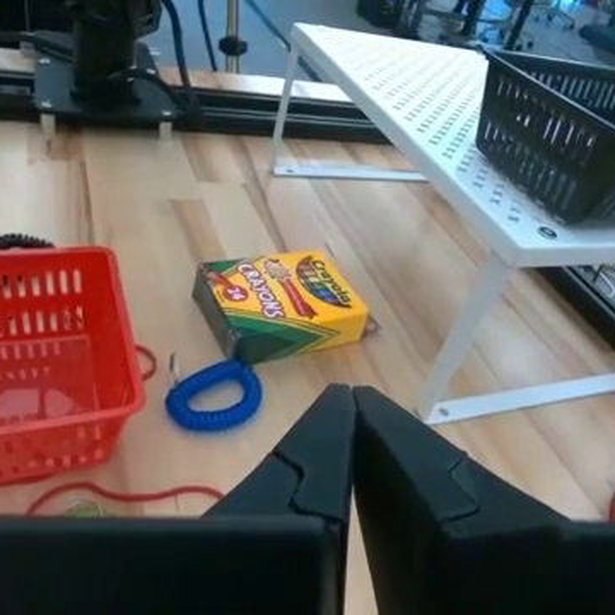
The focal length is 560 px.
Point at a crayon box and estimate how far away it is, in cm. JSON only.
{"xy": [282, 303], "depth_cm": 35.6}
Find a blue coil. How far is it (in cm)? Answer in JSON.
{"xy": [212, 393], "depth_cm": 32.1}
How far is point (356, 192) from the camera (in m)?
0.557
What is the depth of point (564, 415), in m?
0.380
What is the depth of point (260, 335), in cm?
33.5
